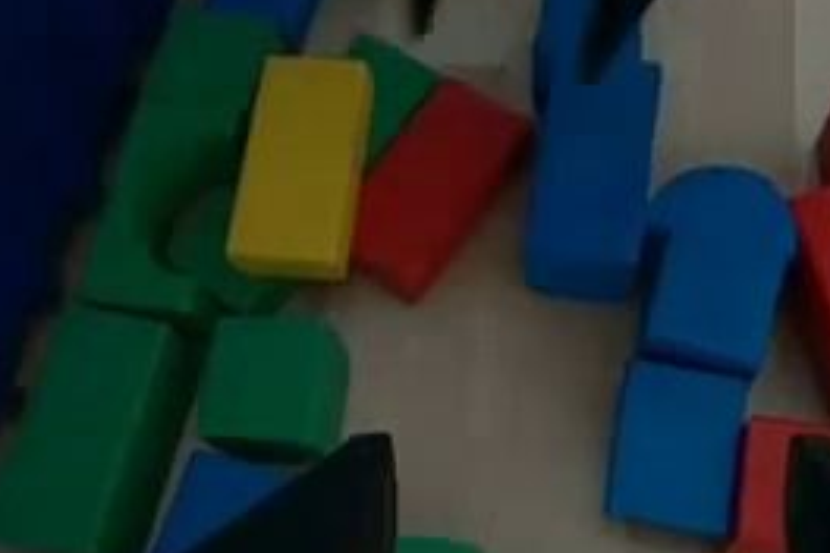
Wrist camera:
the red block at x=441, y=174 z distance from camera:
28.1 cm.
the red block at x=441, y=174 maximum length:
6.1 cm.
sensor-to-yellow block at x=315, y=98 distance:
27.5 cm.
